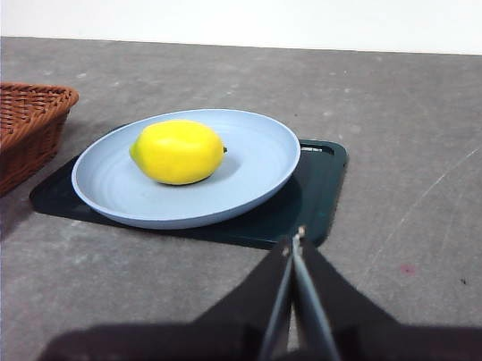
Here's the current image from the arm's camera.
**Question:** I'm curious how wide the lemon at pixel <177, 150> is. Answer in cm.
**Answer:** 5.6 centimetres

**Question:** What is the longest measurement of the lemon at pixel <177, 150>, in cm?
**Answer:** 7.9 centimetres

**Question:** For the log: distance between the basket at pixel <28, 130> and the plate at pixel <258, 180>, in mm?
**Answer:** 204 millimetres

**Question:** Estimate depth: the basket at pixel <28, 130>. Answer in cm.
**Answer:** 35.1 centimetres

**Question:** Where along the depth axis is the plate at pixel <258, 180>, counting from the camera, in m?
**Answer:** 0.364 metres

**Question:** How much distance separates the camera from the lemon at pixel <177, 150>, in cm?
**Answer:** 33.4 centimetres

